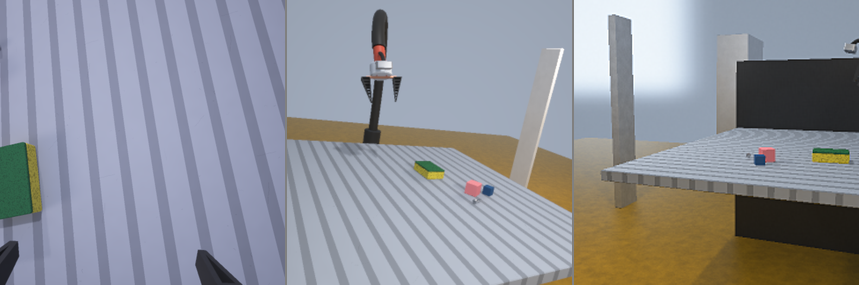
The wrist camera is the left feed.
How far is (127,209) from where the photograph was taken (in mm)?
341

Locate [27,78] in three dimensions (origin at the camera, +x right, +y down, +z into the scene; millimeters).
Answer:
(-208, -117, 392)

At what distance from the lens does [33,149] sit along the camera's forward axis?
0.355 metres

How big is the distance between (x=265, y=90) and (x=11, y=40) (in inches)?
17.89

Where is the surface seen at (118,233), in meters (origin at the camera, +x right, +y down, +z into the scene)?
(-0.037, 0.137, 0.335)

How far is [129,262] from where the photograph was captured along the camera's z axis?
327 millimetres

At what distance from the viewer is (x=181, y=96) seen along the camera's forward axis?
370 millimetres

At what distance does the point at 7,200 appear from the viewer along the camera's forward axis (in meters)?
0.318

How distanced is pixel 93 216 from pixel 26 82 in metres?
0.263

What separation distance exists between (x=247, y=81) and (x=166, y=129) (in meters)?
0.148

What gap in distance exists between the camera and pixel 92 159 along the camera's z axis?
358mm

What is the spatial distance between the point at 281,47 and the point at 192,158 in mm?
226

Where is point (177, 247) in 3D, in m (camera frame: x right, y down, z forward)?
(0.049, 0.151, 0.328)

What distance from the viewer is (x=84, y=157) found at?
35.9 cm

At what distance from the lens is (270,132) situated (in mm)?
352

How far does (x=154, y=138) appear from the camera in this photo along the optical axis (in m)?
0.359
